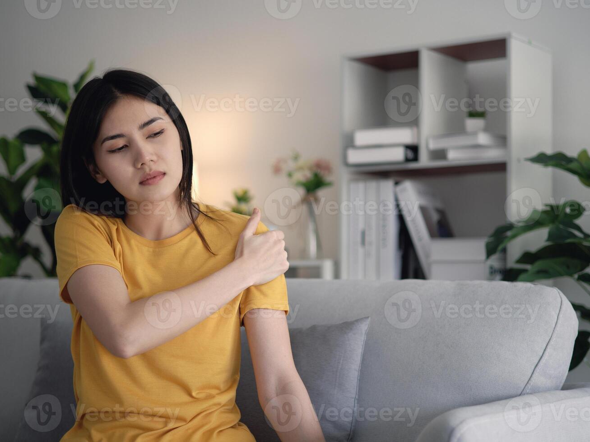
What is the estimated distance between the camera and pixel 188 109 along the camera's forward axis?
3636 millimetres

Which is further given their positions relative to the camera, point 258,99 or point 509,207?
point 258,99

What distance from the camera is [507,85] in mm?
2551

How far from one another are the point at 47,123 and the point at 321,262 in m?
1.67

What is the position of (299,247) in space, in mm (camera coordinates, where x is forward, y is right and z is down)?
(3249, 22, 116)

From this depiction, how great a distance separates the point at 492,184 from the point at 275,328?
172 centimetres

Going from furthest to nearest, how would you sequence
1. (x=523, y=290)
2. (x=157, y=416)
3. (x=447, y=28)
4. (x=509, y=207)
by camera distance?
1. (x=447, y=28)
2. (x=509, y=207)
3. (x=523, y=290)
4. (x=157, y=416)

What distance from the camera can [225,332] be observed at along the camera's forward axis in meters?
1.34

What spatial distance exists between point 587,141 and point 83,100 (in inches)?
76.7

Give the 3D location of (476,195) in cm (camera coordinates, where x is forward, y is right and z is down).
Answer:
(286, 70, -10)

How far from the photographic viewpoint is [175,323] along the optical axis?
47.6 inches

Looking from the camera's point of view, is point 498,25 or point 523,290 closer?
point 523,290

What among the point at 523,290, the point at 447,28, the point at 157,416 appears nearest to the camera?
the point at 157,416

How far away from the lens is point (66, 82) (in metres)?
3.51

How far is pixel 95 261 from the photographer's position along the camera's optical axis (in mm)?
1286

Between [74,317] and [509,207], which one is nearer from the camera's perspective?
[74,317]

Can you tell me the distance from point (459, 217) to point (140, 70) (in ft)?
6.06

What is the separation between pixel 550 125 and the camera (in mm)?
2691

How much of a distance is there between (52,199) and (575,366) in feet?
7.60

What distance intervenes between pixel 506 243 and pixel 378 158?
62 cm

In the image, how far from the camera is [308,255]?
3.06 m

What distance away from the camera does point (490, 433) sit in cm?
117

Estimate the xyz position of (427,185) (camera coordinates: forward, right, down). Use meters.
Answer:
(2.91, 0.52, -0.14)
